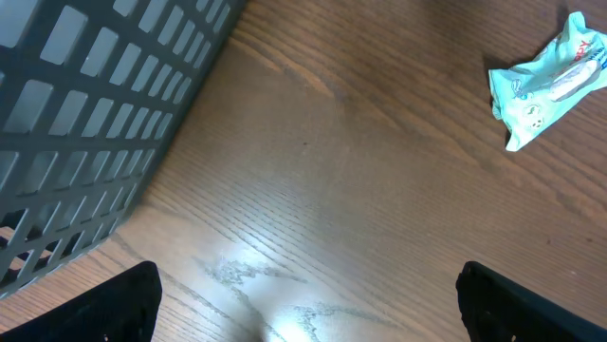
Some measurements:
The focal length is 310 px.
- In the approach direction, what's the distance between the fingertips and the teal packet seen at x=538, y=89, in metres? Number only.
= 0.199
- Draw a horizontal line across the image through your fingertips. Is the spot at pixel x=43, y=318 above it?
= no
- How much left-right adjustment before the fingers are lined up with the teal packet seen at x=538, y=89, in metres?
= right by 0.203
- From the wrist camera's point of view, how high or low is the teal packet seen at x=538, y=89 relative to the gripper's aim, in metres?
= up by 0.019
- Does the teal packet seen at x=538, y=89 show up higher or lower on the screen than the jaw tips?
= higher
